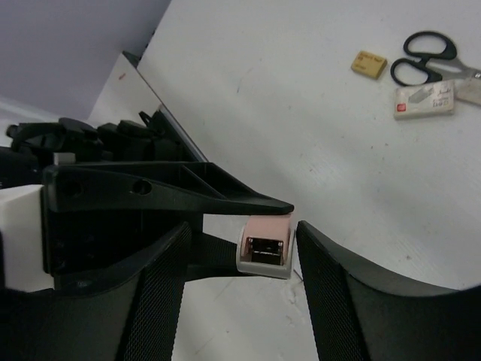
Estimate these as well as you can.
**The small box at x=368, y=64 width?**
I'd say 0.033 meters.

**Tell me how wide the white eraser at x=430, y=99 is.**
That'd be about 0.032 meters.

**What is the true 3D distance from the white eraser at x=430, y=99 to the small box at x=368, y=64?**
About 0.078 meters.

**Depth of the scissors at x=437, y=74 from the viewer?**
0.296 meters.

